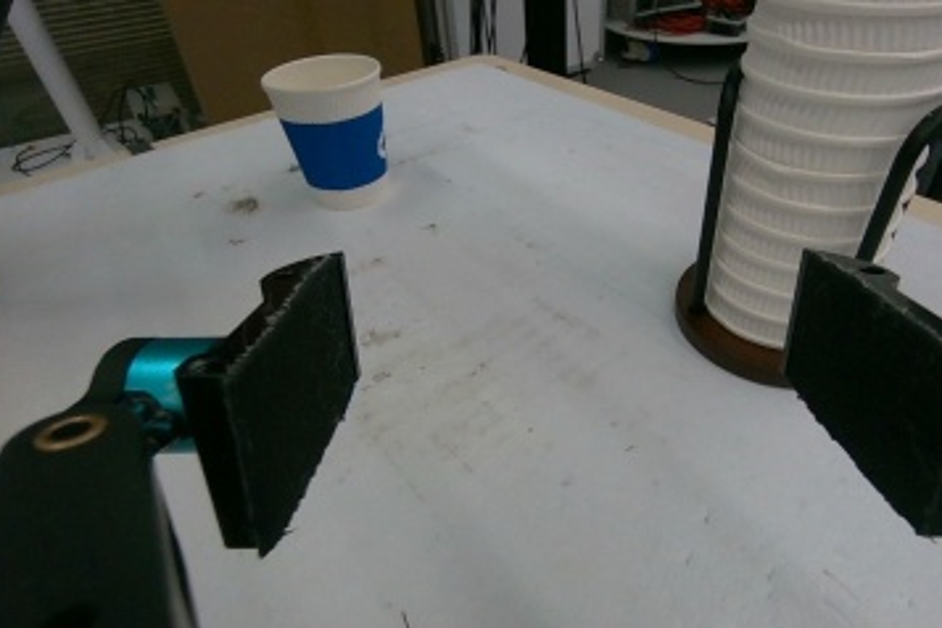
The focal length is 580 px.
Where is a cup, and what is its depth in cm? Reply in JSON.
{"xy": [349, 114], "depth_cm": 38.1}
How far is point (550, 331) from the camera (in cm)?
31.1
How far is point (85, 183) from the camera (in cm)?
49.0
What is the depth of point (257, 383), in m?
0.072
